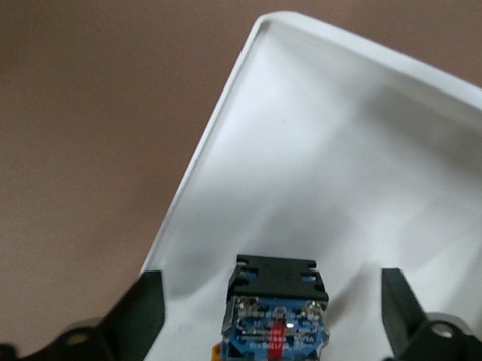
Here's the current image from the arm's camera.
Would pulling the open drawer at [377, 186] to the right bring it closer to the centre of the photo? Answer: no
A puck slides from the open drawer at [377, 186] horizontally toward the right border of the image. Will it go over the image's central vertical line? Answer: no
